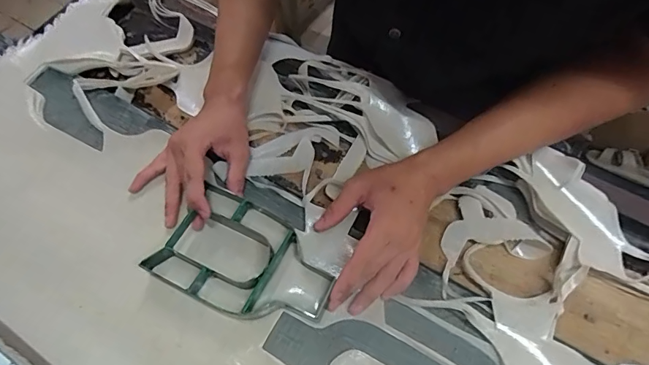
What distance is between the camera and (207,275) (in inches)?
16.42

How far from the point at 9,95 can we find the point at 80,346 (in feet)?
1.20

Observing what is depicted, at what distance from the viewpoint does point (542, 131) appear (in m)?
0.40

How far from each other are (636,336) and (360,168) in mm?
323

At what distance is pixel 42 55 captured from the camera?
1.951 feet

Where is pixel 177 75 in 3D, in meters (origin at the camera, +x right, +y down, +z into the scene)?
(-0.200, -0.146, 0.572)

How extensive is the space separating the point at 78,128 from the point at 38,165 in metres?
0.07

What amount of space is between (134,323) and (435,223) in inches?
13.08

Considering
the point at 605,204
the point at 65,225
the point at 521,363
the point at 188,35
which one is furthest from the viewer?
the point at 188,35

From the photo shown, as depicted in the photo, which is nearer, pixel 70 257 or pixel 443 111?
pixel 70 257

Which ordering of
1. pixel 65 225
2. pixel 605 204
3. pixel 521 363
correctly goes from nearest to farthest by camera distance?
pixel 521 363 → pixel 605 204 → pixel 65 225

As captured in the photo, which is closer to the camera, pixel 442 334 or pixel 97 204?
pixel 442 334

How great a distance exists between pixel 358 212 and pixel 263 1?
0.27 meters

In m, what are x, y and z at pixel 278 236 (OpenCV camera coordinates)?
(-0.049, 0.058, 0.447)

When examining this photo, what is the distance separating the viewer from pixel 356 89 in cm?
50.2

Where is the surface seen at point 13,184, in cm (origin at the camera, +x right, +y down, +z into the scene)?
(-37.2, 0.2, 50.2)

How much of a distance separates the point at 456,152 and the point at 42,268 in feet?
1.50

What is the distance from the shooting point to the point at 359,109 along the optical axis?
1.665 ft

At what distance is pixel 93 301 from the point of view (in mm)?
433

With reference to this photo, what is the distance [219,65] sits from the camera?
498 millimetres

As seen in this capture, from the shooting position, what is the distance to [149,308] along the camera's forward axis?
1.418 ft

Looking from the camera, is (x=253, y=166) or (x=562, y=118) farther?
(x=253, y=166)

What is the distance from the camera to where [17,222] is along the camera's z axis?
478 mm
